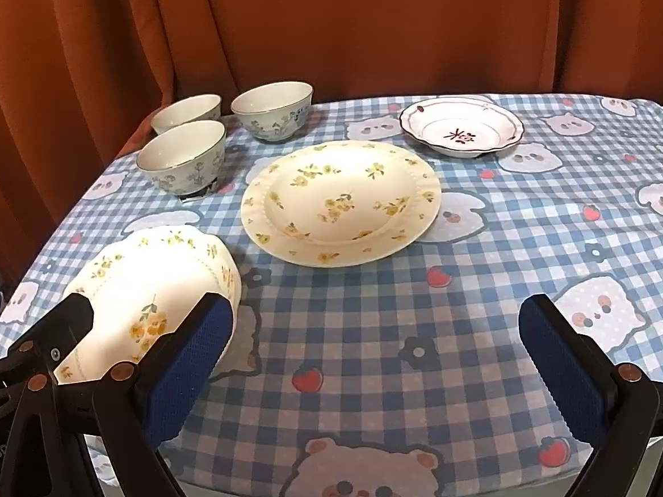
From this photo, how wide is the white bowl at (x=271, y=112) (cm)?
The white bowl at (x=271, y=112): about 10.3 cm.

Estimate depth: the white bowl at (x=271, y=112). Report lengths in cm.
Roughly 44.1 cm.

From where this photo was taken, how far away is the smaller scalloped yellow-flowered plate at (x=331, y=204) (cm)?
Maybe 37.6 cm.

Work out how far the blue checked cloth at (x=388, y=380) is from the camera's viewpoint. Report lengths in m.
Close to 0.224 m.

